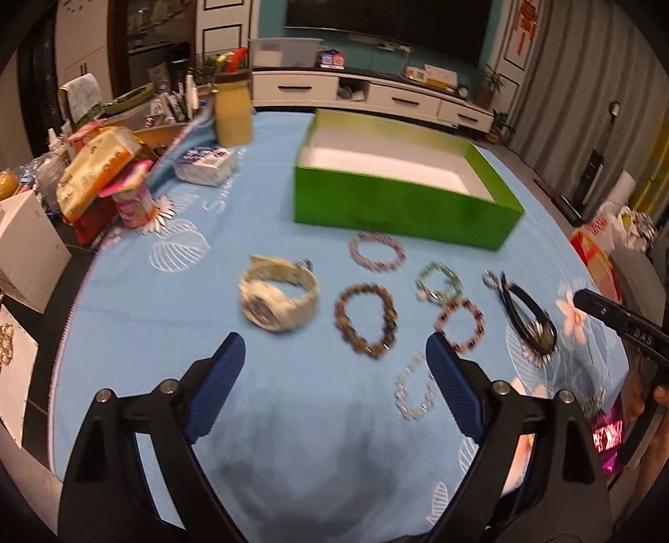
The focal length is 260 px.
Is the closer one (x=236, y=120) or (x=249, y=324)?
(x=249, y=324)

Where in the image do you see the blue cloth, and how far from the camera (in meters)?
(138,318), 0.184 meters

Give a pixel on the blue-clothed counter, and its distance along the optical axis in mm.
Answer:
(167, 301), 201 mm

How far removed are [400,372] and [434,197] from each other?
6.83 inches

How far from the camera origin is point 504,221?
25.8cm

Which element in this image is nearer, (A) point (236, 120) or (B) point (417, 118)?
(A) point (236, 120)

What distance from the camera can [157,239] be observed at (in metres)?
0.25

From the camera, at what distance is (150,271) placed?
0.22m

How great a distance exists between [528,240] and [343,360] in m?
0.36

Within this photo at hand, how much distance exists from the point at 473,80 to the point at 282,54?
1.73 m

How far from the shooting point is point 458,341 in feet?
0.69

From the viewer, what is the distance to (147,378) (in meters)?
0.15

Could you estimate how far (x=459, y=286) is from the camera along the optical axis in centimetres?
25.3

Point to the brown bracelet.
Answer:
(366, 320)

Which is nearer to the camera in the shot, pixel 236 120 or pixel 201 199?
pixel 201 199

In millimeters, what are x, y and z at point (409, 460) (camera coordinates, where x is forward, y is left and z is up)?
(142, -56, -145)

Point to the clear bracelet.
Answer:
(414, 391)

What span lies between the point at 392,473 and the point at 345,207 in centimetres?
24.8

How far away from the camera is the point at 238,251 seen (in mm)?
250

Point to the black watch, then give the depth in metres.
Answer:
[529,318], 0.236 metres

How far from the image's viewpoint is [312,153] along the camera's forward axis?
383 mm

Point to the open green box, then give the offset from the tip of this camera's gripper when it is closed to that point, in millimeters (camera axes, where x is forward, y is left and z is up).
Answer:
[397,209], offset (131, -67, 93)

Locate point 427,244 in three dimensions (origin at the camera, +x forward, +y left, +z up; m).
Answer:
(0.289, -0.110, 0.024)
